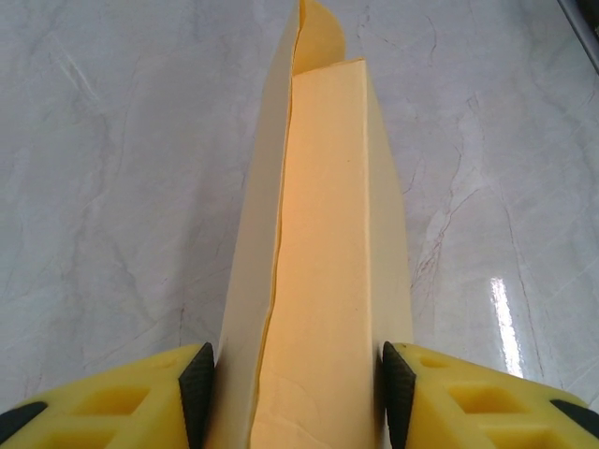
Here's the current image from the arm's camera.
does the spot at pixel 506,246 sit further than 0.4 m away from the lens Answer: No
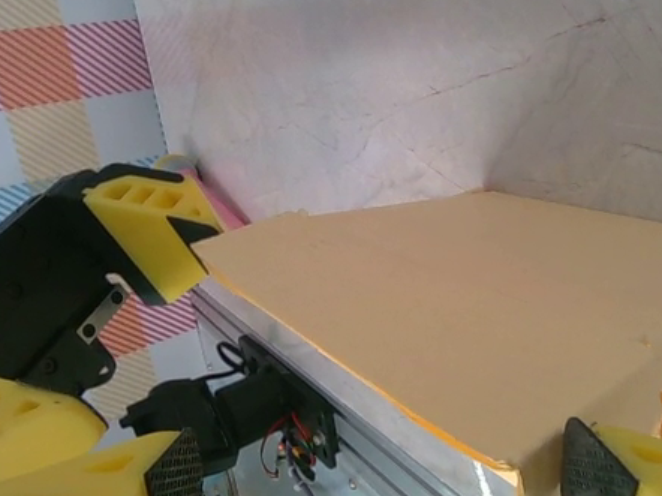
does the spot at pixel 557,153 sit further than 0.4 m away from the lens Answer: No
